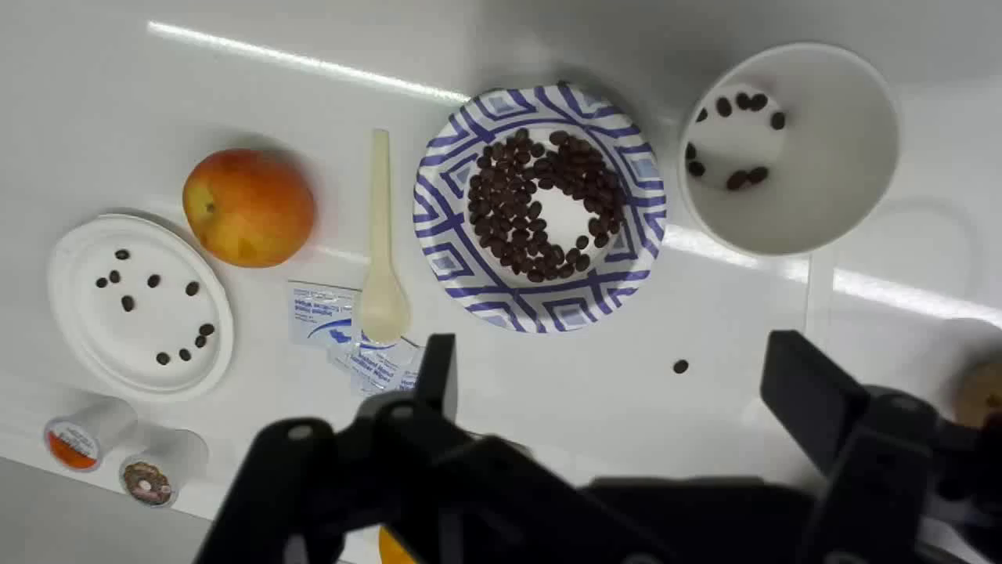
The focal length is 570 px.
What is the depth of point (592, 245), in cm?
37.7
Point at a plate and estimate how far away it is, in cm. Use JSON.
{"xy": [561, 304], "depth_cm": 36.9}
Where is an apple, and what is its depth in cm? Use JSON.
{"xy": [248, 198], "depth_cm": 34.2}
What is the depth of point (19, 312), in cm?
46.5
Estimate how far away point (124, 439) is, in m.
0.47
